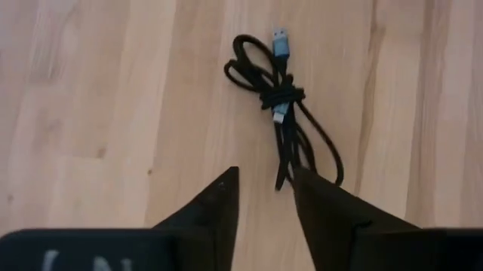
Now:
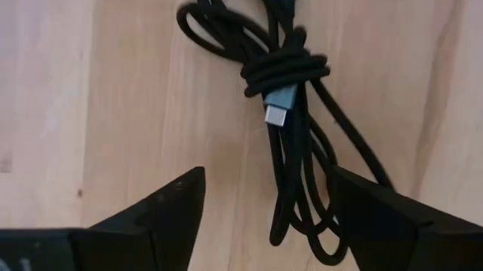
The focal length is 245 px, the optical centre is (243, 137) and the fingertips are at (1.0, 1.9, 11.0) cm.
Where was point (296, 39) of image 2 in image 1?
[288, 80]
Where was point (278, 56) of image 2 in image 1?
[279, 88]
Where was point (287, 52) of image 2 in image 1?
[284, 87]
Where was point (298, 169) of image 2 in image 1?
[290, 148]
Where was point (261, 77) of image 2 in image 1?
[271, 98]
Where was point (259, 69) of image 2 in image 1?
[270, 94]
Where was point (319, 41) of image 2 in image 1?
[300, 81]
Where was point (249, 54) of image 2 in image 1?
[264, 88]
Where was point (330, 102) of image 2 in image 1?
[308, 113]
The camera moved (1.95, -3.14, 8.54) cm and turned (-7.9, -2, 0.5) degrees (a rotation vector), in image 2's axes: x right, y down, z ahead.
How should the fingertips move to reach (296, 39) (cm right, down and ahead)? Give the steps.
Match in image 1: (288, 80)
Lens distortion: small
With the camera's turn undone = (288, 80) rotated by (7.9, 2, -0.5) degrees = (298, 42)
Shift in y = 42 - 39 = 3 px, too small to triangulate
Estimated depth: about 10.0 cm
Right of the camera = (x - centre x) * depth / focal length = (296 - 243) * 10.0 / 245 = 2.2 cm
Down from the camera = (y - centre y) * depth / focal length = (39 - 137) * 10.0 / 245 = -4.0 cm
Offset = (right, down, depth) - fingertips = (2.2, -4.0, 10.0) - (1.0, 1.9, 11.0) = (1.2, -5.9, -1.0) cm
Would the fingertips close on that exact spot? no
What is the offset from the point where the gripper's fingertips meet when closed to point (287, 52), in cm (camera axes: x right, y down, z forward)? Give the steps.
Match in image 1: (284, 87)
Lens distortion: small
With the camera's turn undone = (284, 87) rotated by (7.9, 2, -0.5) degrees = (294, 50)
Shift in x = 294 - 287 = 7 px, too small to triangulate
Estimated depth: about 9.1 cm
Right of the camera = (x - centre x) * depth / focal length = (287 - 243) * 9.1 / 245 = 1.6 cm
Down from the camera = (y - centre y) * depth / focal length = (52 - 137) * 9.1 / 245 = -3.2 cm
Offset = (right, down, depth) - fingertips = (1.6, -3.2, 9.1) - (1.0, 1.9, 11.0) = (0.6, -5.1, -1.9) cm
Would the fingertips close on that exact spot? no
